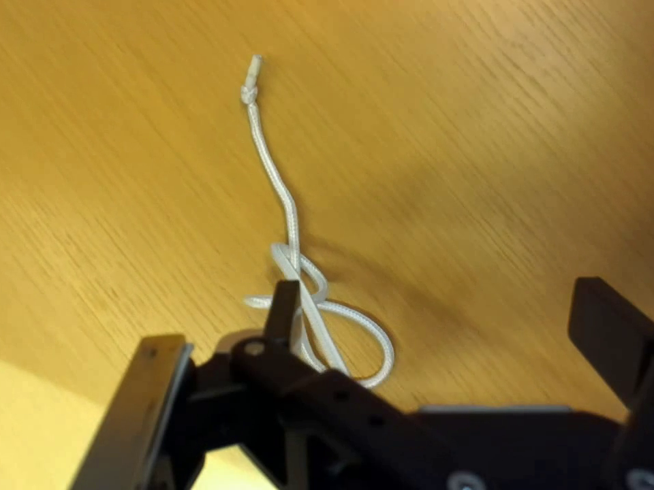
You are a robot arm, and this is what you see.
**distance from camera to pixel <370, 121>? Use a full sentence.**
Pixel <370, 121> appears at a camera distance of 30.8 centimetres.

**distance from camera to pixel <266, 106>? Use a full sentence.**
Pixel <266, 106> appears at a camera distance of 31.8 centimetres.

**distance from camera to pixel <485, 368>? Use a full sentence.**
Pixel <485, 368> appears at a camera distance of 29.6 centimetres.

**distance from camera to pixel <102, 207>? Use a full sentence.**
Pixel <102, 207> appears at a camera distance of 33.3 centimetres.

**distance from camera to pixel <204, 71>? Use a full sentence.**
Pixel <204, 71> appears at a camera distance of 32.4 centimetres.

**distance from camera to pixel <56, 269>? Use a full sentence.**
Pixel <56, 269> appears at a camera distance of 33.8 centimetres.

